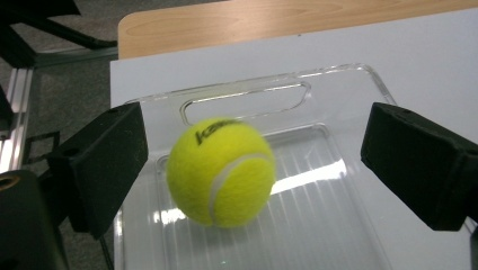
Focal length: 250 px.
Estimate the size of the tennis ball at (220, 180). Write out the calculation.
Physical size ≈ 6.3 cm
Opposite edges: (220, 118), (220, 226)
Apparent size = 226 − 118 = 108 px
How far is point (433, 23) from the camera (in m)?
0.29
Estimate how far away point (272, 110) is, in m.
0.22
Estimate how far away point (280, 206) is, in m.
0.18
